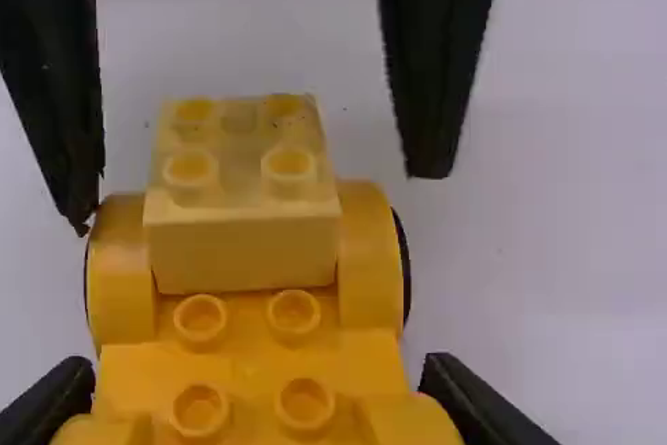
Which way, up or down in its own camera frame, should the end effector shift to point directly at the pale yellow block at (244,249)?
up
Can you tell how far the pale yellow block is from the camera?
approx. 9.0 cm
